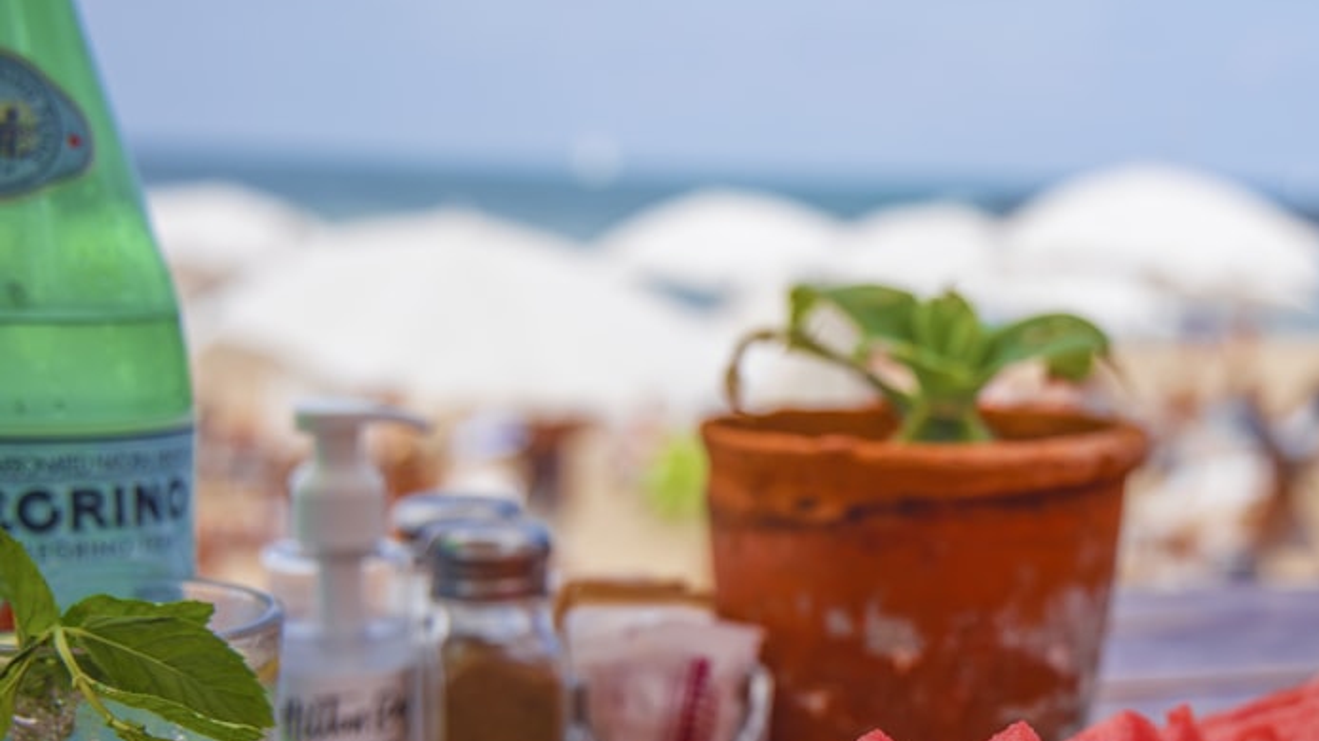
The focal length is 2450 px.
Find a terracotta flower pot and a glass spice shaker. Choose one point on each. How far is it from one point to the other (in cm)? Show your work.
Terracotta flower pot: pixel (918, 574), depth: about 82.2 cm
Glass spice shaker: pixel (497, 702), depth: about 80.4 cm
Gap across the image: about 14.4 cm
Depth gap = 82.2 - 80.4 = 1.8 cm
Total distance = sqrt(gap across the image^2 + depth gap^2) = sqrt(14.4^2 + 1.8^2) = 14.5 cm
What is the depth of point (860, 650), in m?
0.832
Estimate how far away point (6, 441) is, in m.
0.740
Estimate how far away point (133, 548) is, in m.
0.758
